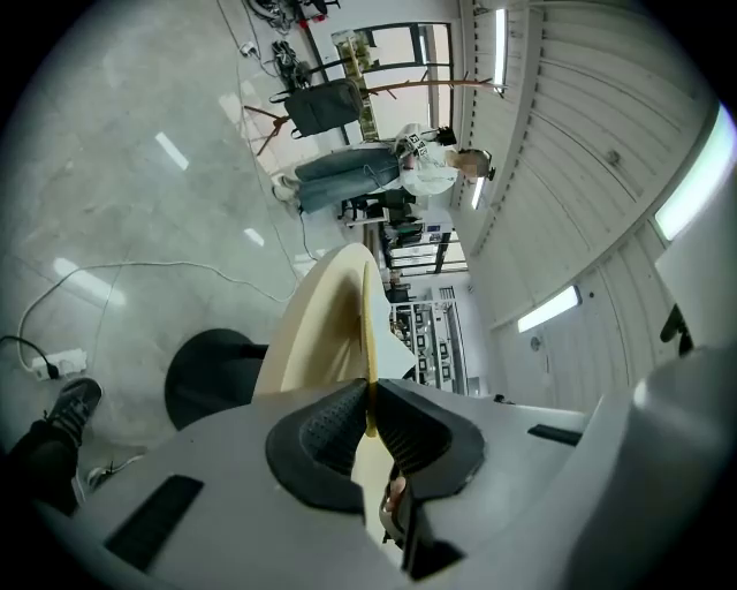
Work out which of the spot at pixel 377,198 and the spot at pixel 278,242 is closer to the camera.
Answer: The spot at pixel 278,242
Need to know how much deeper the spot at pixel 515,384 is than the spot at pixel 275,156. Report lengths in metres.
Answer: 1.35 meters
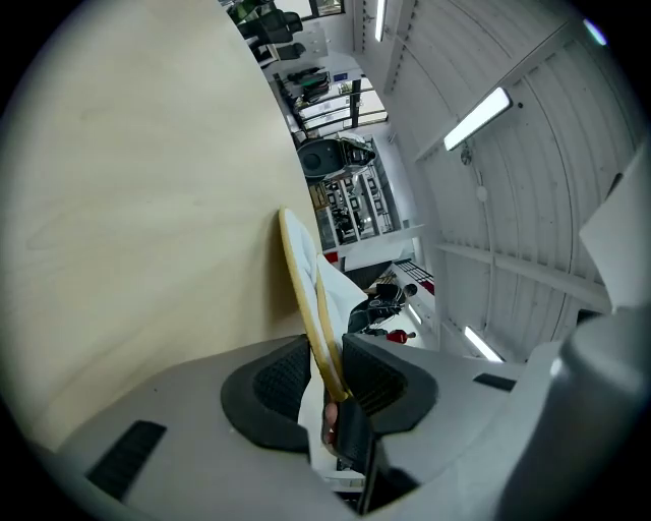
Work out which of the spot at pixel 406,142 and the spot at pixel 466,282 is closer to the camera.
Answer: The spot at pixel 466,282
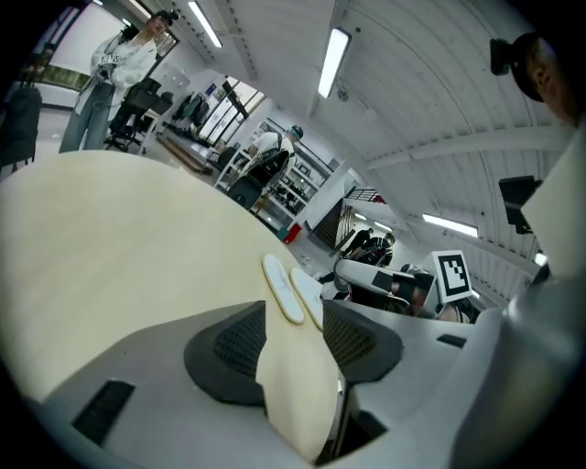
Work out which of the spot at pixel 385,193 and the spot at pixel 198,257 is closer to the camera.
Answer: The spot at pixel 198,257
